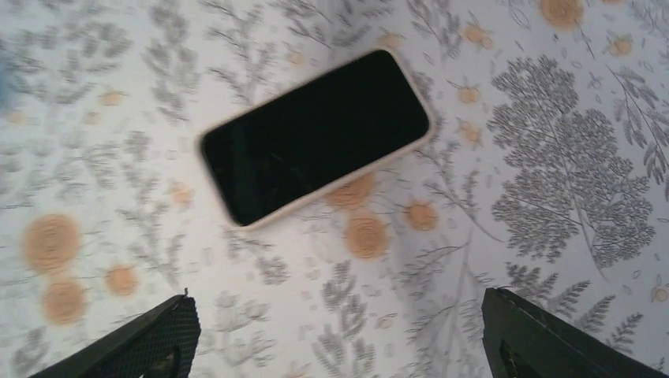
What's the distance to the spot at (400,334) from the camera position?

21.6 centimeters.

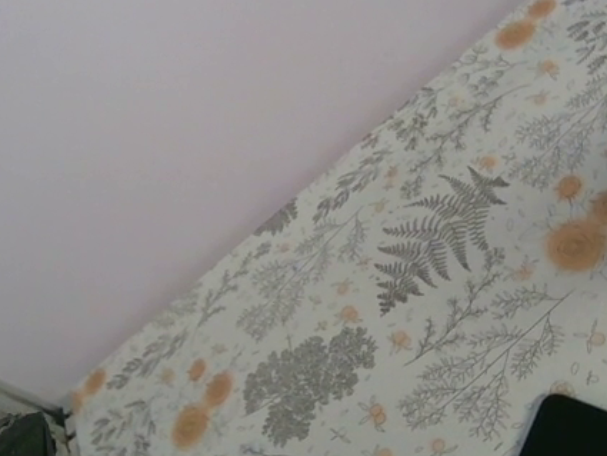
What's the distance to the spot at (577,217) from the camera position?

46.8 centimeters.

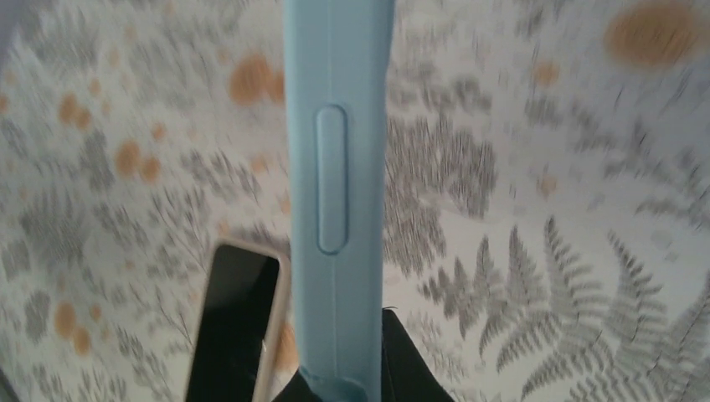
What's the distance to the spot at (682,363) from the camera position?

17.1 centimeters.

